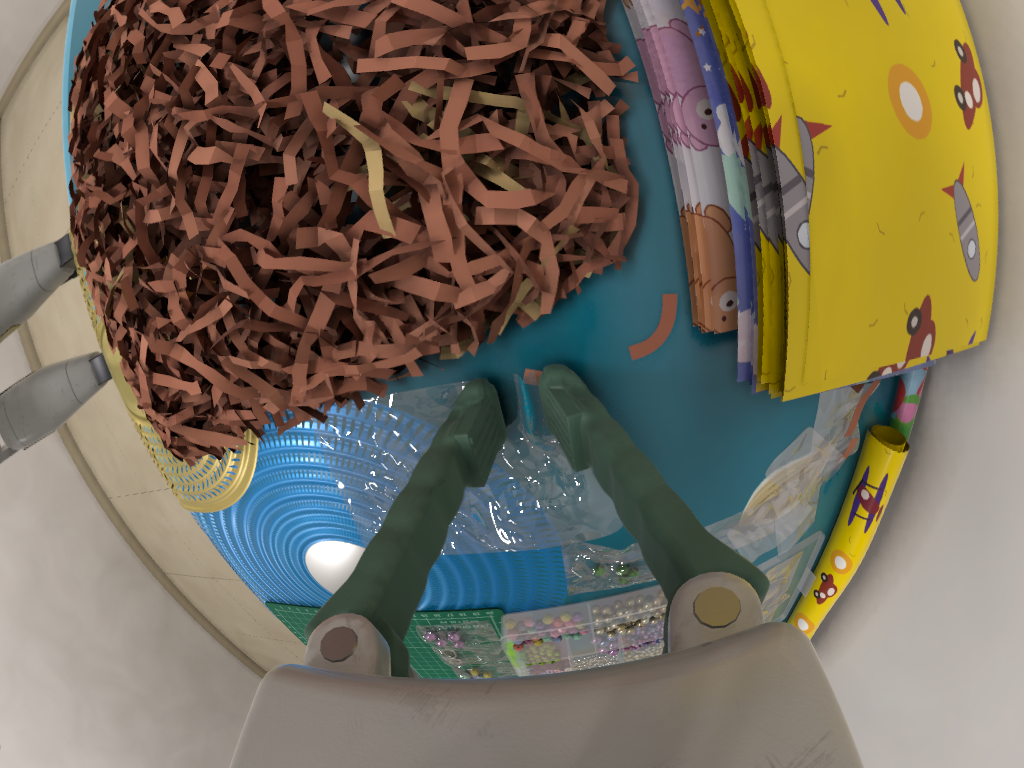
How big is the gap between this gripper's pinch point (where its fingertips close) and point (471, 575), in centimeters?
13.2

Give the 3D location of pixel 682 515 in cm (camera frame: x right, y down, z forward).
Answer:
(4.1, 3.1, 8.4)

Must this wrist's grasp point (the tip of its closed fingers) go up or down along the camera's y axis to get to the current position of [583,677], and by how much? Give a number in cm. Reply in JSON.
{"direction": "down", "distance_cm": 3.4}

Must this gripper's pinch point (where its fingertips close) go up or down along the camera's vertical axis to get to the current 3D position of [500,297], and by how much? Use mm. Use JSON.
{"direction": "up", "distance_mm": 41}

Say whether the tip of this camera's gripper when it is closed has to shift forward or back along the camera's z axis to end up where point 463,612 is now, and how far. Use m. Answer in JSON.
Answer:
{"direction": "forward", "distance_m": 0.072}

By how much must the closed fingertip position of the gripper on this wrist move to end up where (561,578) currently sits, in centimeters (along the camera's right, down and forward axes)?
(2.8, 11.8, 5.8)

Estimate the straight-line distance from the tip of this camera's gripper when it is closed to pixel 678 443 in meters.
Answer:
0.085

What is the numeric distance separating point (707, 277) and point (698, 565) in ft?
0.378

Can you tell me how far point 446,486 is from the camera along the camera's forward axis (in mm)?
126

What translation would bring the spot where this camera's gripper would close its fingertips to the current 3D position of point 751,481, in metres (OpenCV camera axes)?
(0.140, 0.050, 0.025)

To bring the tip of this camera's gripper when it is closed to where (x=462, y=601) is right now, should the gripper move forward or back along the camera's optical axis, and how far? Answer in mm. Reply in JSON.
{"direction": "forward", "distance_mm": 70}

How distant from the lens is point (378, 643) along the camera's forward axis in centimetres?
6.6

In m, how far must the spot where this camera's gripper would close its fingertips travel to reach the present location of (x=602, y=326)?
0.050

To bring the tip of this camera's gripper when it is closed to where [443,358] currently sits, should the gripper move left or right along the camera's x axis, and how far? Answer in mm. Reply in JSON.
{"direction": "left", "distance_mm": 32}

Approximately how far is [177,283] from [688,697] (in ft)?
0.586

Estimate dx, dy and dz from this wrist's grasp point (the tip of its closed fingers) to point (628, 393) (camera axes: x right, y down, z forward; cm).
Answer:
(5.0, -0.5, 0.1)

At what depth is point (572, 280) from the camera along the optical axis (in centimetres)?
14.6

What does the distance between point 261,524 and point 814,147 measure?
0.351 metres

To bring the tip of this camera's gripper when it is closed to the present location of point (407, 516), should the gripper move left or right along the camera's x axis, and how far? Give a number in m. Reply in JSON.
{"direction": "left", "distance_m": 0.034}

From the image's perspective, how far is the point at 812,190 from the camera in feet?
0.300
